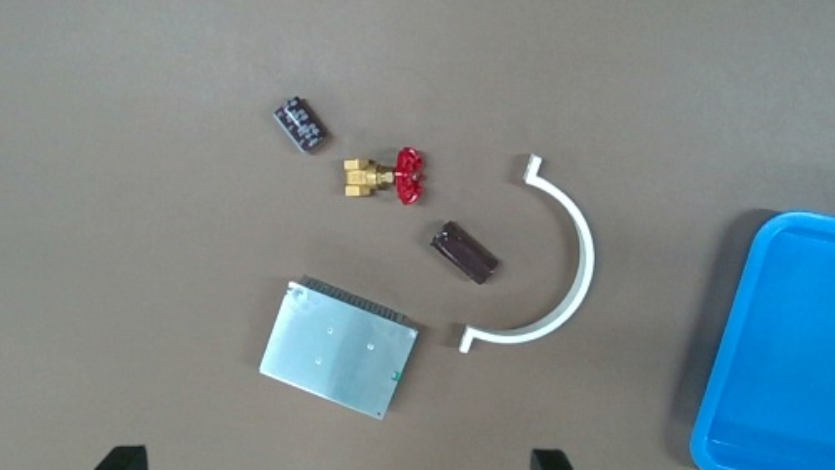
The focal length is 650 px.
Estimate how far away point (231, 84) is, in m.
0.623
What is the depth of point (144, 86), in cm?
63.0
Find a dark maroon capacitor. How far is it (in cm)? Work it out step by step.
Pixel: (453, 241)
Edge pixels: (441, 231), (490, 274)
Span in the image = √((490 − 441)² + (274 − 231)²) = 65 px
True span ≈ 6.1 cm
Distance = focal length × true span ÷ span in the image = 650 × 6.1 ÷ 65 = 61.0 cm
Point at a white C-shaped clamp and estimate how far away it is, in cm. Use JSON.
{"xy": [553, 320], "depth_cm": 61.0}
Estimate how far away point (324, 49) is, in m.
0.610
